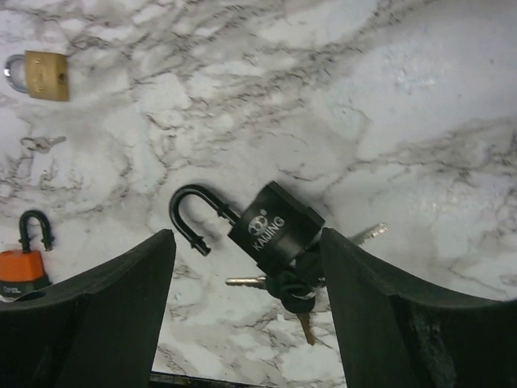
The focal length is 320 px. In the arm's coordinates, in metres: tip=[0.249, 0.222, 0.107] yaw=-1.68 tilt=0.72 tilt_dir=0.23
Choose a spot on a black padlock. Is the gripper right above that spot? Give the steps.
Black padlock: at (277, 228)
Where the gripper would land: (279, 205)
Error right in the image ≈ -0.001 m
Error up in the image ≈ -0.015 m
Image right, in the arm's axes = (cos(yaw), sin(yaw)) = (cos(-1.68), sin(-1.68)) = (-0.109, -0.994)
Image up, in the arm's axes = (-sin(yaw), cos(yaw)) = (0.994, -0.109)
Move = error right · image right + error up · image up = -0.001 · (-0.109, -0.994) + (-0.015) · (0.994, -0.109) = (-0.015, 0.003) m
New position = tip + move = (0.249, 0.222) + (-0.015, 0.003) = (0.234, 0.225) m
Length of the move = √((-0.015)² + 0.003²) = 0.015 m
Lined up (within 0.02 m)? 0.015 < 0.02, so yes
